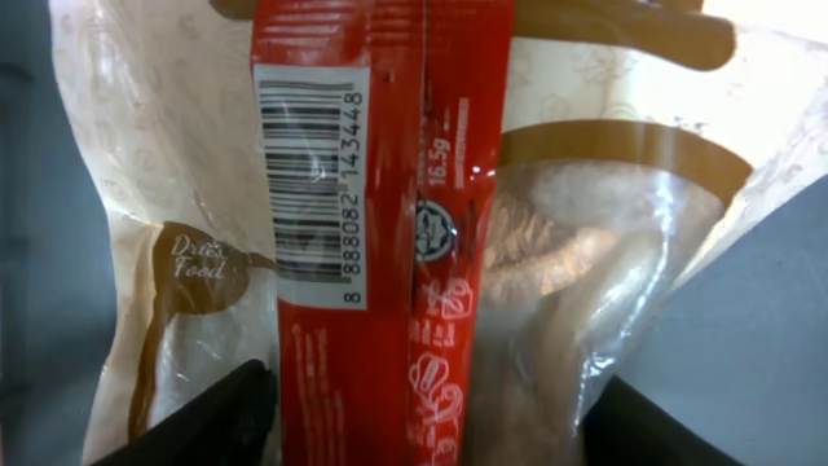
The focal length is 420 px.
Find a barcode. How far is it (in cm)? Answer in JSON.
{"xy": [312, 97], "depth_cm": 6.0}
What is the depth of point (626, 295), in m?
0.07
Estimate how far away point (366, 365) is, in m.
0.07
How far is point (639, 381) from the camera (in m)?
0.09
